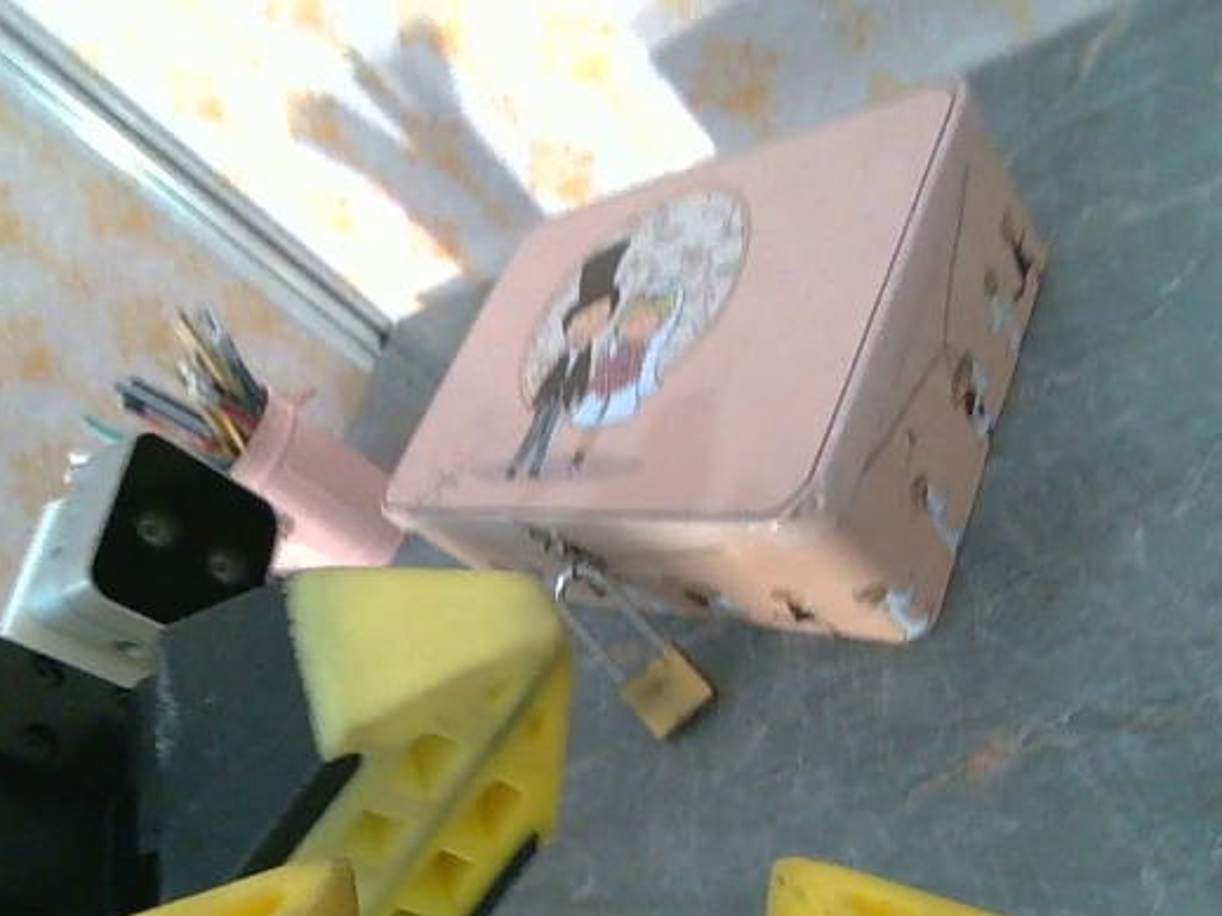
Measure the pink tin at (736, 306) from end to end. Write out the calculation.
Actual span ≈ 18.8 cm
Endpoints: (652, 601), (784, 139)
Span in pixels = √((784 − 652)² + (601 − 139)²) = 480 px
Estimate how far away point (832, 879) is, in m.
0.08
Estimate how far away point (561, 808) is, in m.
0.39
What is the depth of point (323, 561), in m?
0.57
